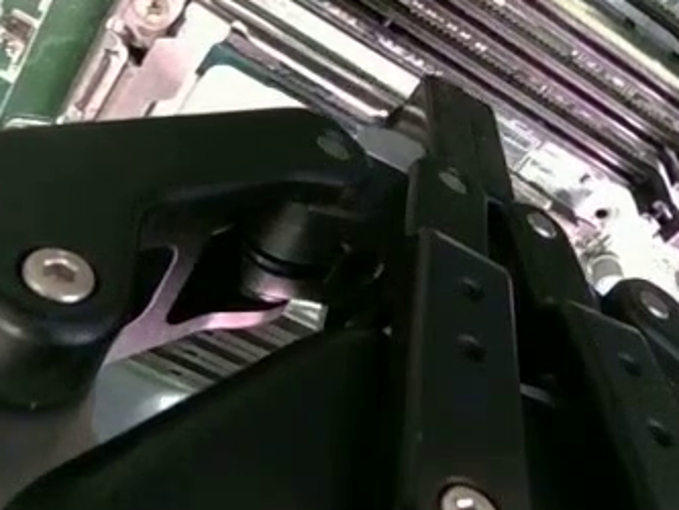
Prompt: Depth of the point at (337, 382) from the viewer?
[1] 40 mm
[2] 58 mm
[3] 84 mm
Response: 3

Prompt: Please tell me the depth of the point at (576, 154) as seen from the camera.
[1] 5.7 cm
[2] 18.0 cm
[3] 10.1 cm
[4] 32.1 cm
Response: 2

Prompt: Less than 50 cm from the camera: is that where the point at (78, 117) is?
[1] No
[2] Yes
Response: 2

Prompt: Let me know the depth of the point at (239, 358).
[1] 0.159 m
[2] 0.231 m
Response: 2

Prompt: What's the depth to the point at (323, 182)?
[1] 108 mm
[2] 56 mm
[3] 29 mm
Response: 1

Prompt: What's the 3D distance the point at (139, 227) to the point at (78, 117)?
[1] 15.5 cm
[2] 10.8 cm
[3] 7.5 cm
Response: 2

